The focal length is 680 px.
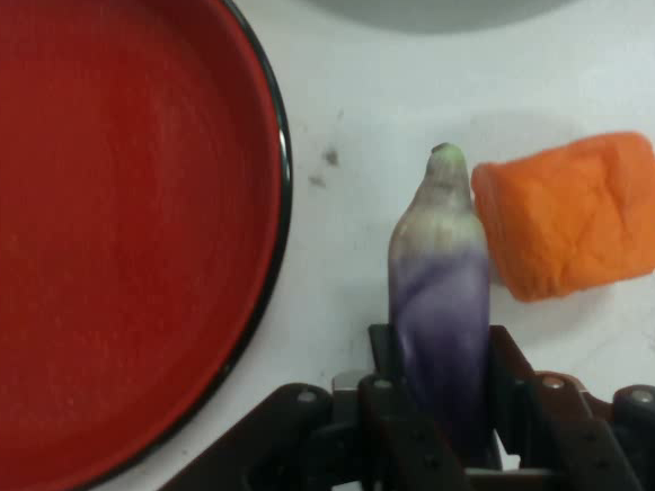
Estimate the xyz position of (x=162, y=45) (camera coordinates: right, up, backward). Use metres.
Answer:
(-0.069, 0.084, -0.286)

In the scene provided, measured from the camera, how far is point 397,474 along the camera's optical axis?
4.00 inches

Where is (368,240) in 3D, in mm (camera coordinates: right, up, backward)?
(16, 2, -261)

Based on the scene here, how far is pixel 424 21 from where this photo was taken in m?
0.269

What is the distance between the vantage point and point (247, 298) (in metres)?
0.249

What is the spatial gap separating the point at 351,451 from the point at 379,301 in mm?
123

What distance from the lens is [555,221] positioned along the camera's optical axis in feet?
0.652

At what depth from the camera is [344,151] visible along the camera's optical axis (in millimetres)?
267

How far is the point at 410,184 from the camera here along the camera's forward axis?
10.29 inches

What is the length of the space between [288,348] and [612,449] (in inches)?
6.54

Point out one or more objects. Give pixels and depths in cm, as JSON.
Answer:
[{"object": "red plate", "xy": [111, 230], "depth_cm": 27.8}, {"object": "eggplant", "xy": [444, 297], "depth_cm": 16.2}, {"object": "orange block", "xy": [575, 212], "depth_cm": 19.9}]

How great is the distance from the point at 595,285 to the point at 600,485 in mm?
119

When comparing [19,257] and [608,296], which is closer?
[608,296]

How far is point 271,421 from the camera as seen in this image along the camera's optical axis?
0.125 meters

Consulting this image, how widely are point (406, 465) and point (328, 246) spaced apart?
16.5 centimetres

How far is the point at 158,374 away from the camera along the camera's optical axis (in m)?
0.265
